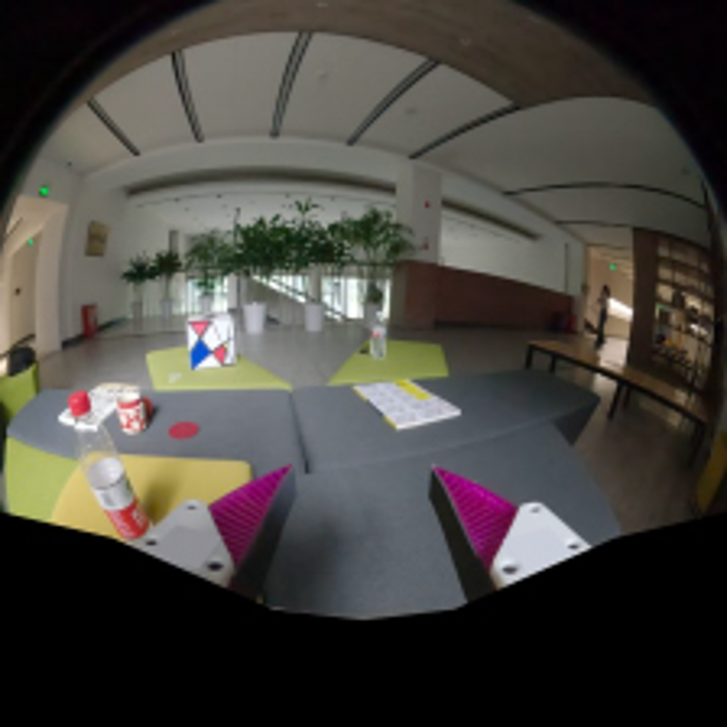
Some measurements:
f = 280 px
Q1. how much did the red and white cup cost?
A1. i can't tell its price from the photo.

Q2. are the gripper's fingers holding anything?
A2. no, they're empty

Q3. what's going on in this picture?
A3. a gripper with pink-lined fingers is over a grey surface with a bottle, a cup and a booklet on or around it, in a big indoor space with potted plants in the background.

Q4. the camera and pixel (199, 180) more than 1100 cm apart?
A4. no

